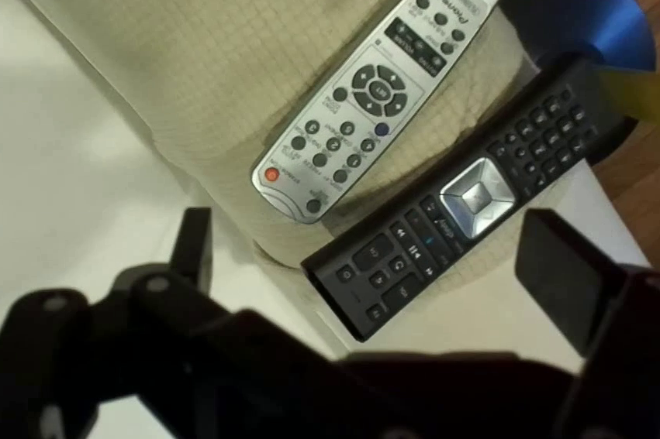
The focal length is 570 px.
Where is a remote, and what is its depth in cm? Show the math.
Location: (377, 86)
Opposite edges: (353, 47), (420, 105)
Size in the image = sqrt((420 - 353)^2 + (105 - 47)^2) = 89 px
Real size ≈ 4.4 cm
Distance from the camera = focal length * real size / size in the image = 570 * 4.4 / 89 = 28.2 cm
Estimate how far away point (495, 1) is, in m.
0.27
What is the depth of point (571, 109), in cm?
29.7
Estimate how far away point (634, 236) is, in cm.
105.0
